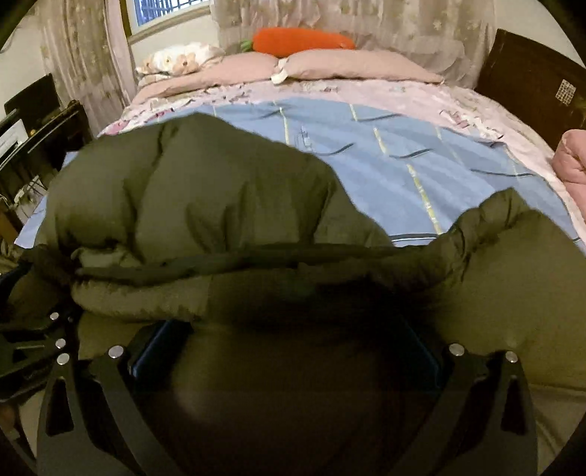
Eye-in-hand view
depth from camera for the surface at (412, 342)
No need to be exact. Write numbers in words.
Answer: Eight centimetres.
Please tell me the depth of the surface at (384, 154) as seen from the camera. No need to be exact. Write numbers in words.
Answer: Twenty-nine centimetres.
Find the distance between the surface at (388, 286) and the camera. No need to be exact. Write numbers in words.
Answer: Eleven centimetres.
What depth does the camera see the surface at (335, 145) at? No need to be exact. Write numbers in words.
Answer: Thirty-one centimetres.
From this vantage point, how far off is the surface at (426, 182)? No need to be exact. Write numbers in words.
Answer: Twenty-five centimetres.
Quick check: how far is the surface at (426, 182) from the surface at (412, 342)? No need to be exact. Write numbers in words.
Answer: Twenty-four centimetres.
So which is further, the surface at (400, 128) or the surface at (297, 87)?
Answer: The surface at (297, 87).
